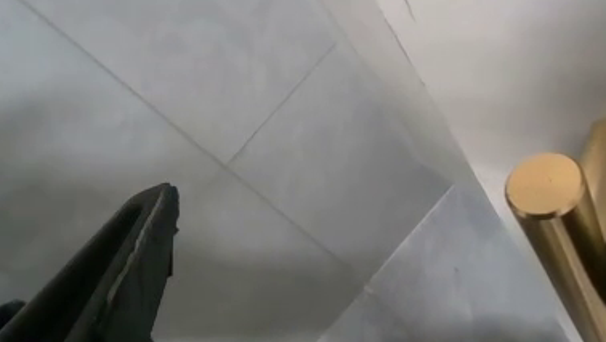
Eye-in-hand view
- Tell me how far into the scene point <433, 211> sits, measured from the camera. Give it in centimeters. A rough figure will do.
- 84 centimeters
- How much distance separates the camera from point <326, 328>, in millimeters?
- 869 millimeters
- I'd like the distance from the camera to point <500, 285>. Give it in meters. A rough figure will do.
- 0.80 meters
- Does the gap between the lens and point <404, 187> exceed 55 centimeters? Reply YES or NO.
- YES
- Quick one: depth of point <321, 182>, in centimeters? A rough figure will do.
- 76 centimeters
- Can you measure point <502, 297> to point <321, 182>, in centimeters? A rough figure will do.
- 34 centimeters
